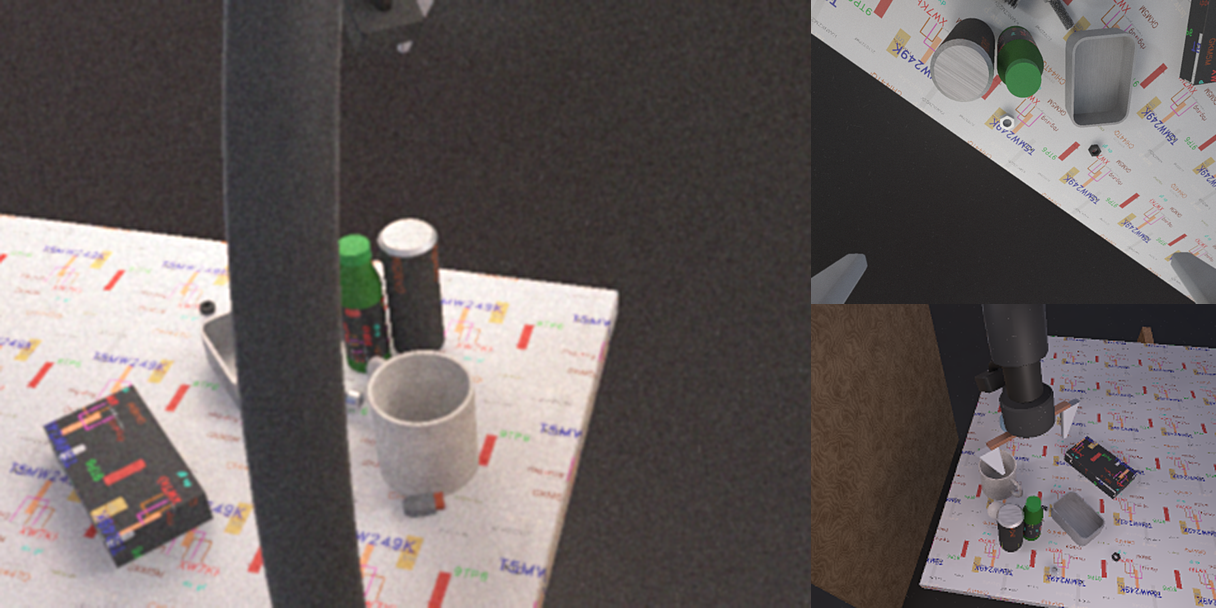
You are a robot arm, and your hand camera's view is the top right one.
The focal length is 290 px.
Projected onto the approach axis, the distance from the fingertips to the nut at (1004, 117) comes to 12.2 inches.
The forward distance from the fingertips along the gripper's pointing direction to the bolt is 11.2 inches.
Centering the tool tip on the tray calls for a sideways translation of 4.3 inches to the right.
